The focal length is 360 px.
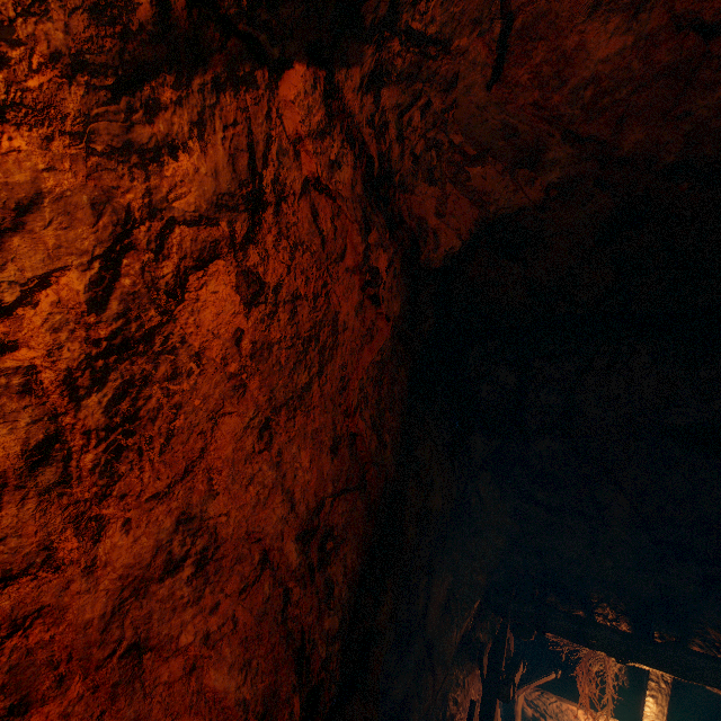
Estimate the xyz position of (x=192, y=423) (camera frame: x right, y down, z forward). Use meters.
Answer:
(-0.75, 0.28, 1.61)

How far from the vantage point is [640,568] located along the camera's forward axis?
5273mm

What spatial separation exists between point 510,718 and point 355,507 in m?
7.66

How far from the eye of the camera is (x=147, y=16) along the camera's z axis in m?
1.29

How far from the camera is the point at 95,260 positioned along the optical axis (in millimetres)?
1328

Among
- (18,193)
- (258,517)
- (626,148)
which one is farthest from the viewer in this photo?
(626,148)

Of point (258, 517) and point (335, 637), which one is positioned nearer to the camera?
point (258, 517)

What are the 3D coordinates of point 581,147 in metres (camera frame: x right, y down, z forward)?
(1.72, -1.66, 2.81)

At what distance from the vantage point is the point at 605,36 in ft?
7.61

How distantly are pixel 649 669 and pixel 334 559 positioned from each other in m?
6.45

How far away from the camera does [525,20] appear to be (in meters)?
2.36

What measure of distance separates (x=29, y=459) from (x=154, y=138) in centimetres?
126

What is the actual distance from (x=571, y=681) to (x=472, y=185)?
8.52 meters

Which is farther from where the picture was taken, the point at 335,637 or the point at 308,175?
the point at 308,175

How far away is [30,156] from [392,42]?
2272mm

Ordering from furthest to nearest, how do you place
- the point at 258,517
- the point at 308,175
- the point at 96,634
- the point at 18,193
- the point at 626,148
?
the point at 626,148, the point at 308,175, the point at 258,517, the point at 96,634, the point at 18,193

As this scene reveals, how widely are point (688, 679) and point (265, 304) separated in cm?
694

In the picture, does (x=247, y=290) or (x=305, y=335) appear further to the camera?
(x=305, y=335)

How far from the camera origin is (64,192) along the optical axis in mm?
1225

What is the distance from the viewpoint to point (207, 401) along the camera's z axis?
5.46 feet

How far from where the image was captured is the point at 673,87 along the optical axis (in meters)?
2.43

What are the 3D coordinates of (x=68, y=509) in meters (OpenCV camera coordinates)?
(-0.99, 0.51, 1.22)

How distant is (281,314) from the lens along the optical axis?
1.94m
